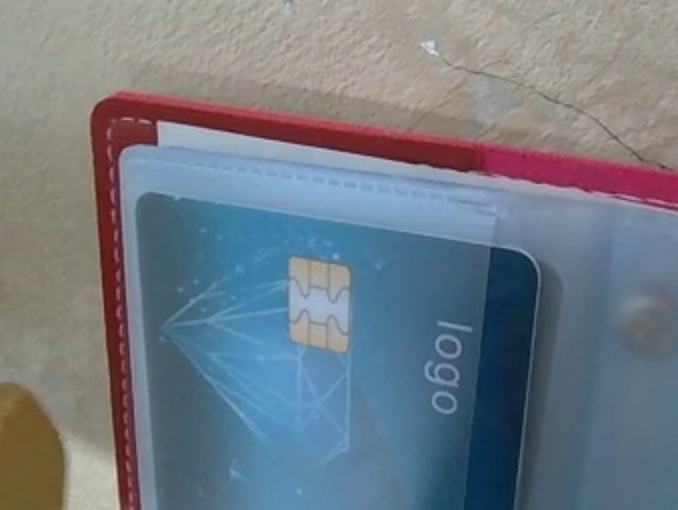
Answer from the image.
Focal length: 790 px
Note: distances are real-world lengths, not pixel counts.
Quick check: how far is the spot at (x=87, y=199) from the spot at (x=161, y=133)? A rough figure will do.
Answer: Roughly 27 millimetres.
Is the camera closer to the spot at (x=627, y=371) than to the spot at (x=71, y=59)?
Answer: Yes.
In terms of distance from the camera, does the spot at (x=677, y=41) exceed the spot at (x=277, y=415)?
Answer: No.
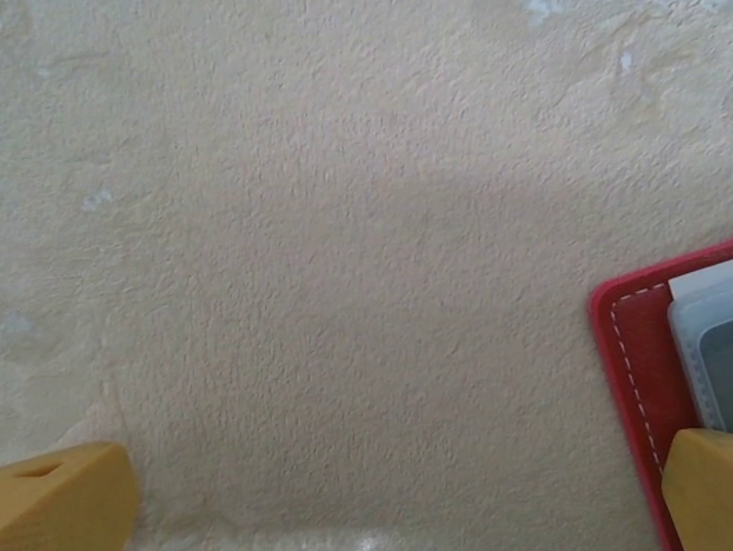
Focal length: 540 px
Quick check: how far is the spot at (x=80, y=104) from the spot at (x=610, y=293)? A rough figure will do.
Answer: Roughly 100 millimetres.
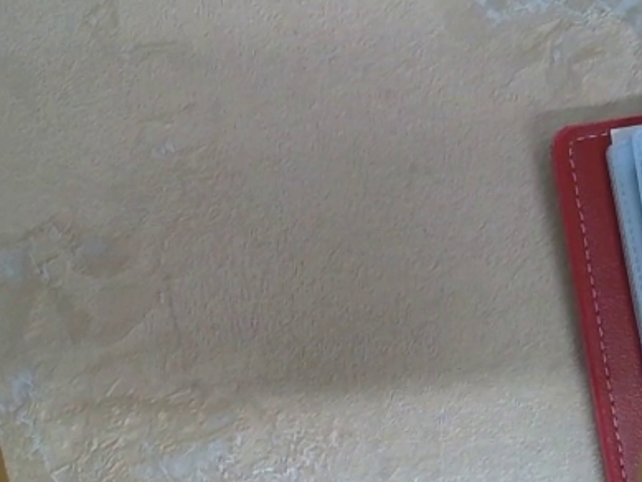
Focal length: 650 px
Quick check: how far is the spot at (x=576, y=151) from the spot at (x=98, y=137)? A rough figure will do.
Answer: Roughly 111 millimetres.
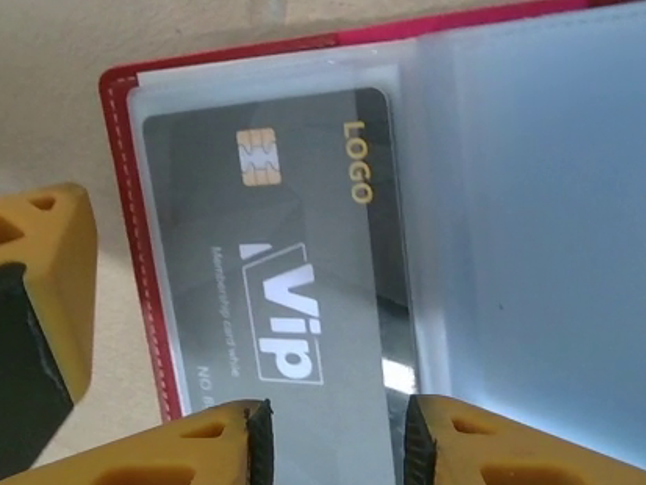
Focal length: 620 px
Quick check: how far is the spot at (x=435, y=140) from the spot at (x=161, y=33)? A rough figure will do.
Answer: Roughly 68 millimetres.
